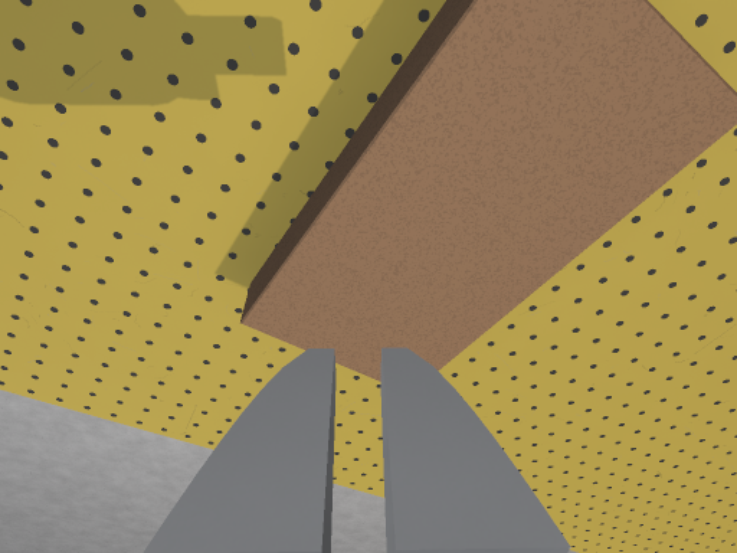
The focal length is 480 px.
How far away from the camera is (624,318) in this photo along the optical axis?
9.98 inches

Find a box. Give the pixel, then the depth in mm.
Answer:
(487, 174), 166 mm

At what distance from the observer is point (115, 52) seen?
16.6 cm

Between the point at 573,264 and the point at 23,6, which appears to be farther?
the point at 573,264

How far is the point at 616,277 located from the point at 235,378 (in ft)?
0.69

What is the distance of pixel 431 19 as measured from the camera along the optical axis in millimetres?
160

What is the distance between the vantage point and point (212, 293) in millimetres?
238

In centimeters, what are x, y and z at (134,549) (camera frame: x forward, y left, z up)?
(227.6, 110.1, -128.4)

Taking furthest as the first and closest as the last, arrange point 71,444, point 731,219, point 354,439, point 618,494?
point 71,444, point 618,494, point 354,439, point 731,219

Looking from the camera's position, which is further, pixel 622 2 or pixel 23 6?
pixel 23 6

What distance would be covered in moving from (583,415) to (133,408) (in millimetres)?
285

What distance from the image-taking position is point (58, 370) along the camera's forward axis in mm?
275

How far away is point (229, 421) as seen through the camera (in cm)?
31.0

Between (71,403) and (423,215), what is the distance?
0.839ft

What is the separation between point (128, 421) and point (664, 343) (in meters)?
0.32

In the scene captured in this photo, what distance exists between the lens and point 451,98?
14.9 cm

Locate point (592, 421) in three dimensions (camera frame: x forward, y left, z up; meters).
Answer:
(0.315, -0.146, -0.094)

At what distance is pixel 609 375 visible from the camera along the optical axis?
28.4 centimetres
